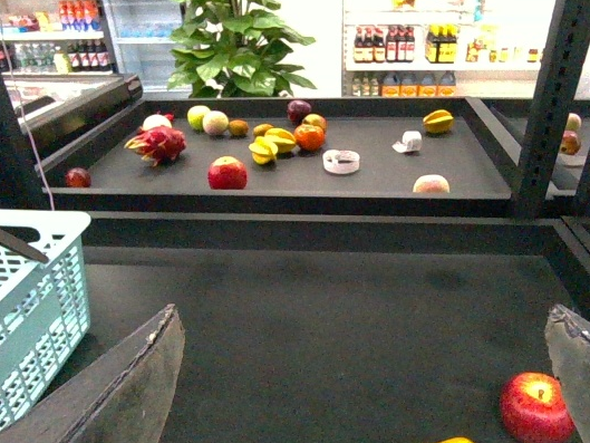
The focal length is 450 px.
more distant of the point at (499, 200) / the point at (338, 153):
point at (338, 153)
red apple in frame:
Yes
the point at (202, 288) distance from viewpoint (centimetres):
78
